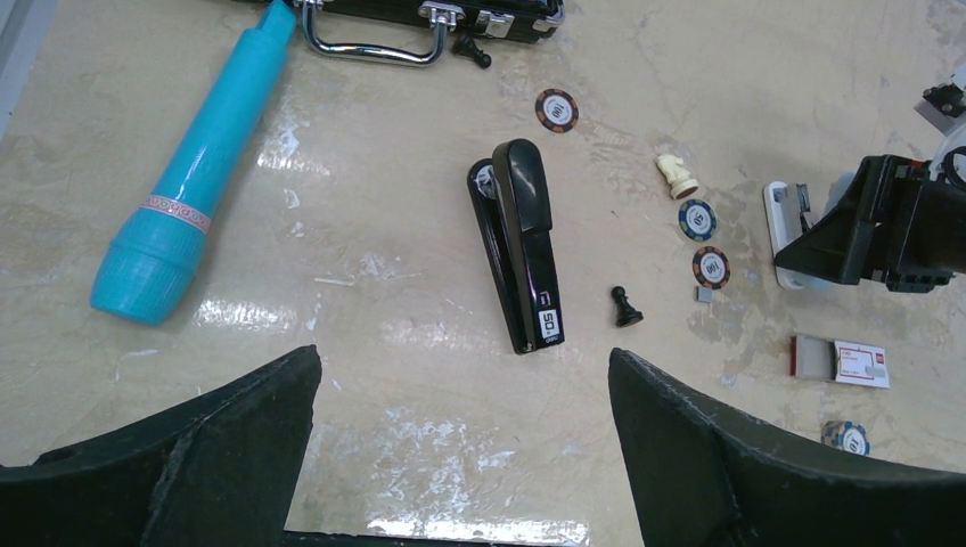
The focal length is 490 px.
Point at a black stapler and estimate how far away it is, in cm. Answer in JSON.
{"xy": [508, 179], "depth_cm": 32.2}
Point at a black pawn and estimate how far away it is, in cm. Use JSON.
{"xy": [629, 316], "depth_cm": 38.7}
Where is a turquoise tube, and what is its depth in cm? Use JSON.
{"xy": [149, 267], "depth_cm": 26.8}
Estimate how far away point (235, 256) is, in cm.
32.1
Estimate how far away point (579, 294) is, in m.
0.395
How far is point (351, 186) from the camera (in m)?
0.353
